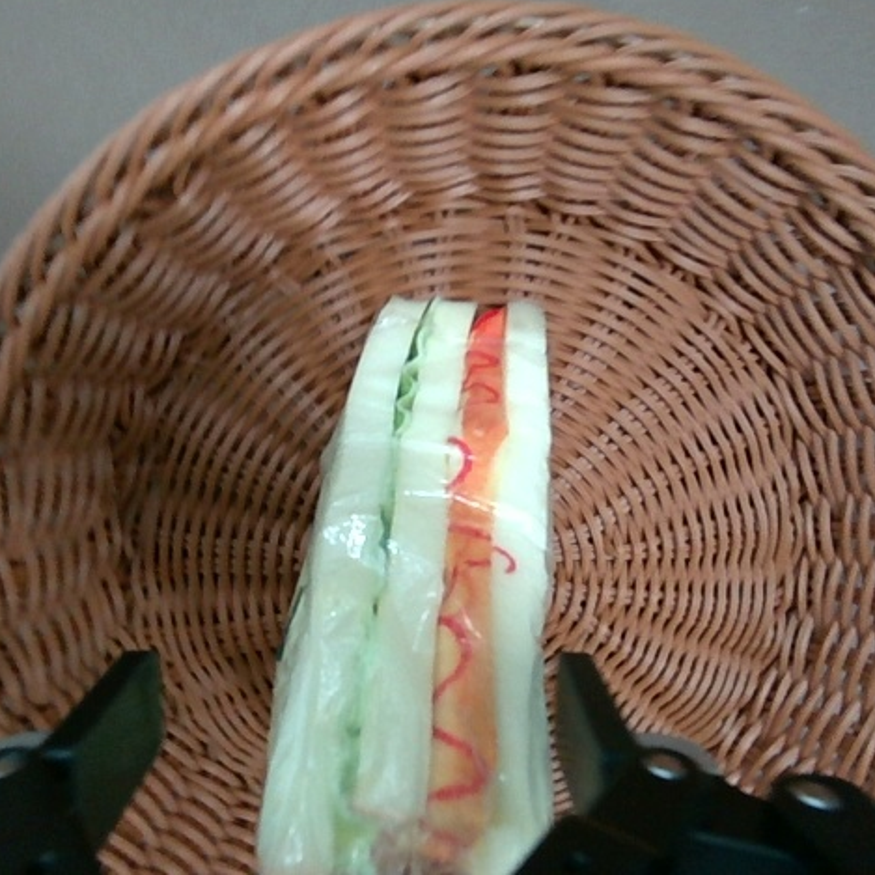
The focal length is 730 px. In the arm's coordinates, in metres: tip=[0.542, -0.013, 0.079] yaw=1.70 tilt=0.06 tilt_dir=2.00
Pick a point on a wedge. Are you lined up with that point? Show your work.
Wedge: at (357, 763)
Where the gripper would land: (363, 668)
Error right in the picture ~ -0.001 m
Error up in the picture ~ 0.002 m
Picture right, in the arm's axes = (cos(yaw), sin(yaw)) = (cos(1.70), sin(1.70)) = (-0.129, 0.992)
Picture up, in the arm's axes = (-sin(yaw), cos(yaw)) = (-0.992, -0.129)
Move = error right * picture right + error up * picture up = -0.001 * (-0.129, 0.992) + 0.002 * (-0.992, -0.129) = (-0.002, -0.001) m
Target = tip + move = (0.542, -0.013) + (-0.002, -0.001) = (0.540, -0.014) m
Length of the move = sqrt((-0.002)**2 + (-0.001)**2) = 0.002 m
Lined up (within 0.02 m)? 0.002 < 0.02, so yes
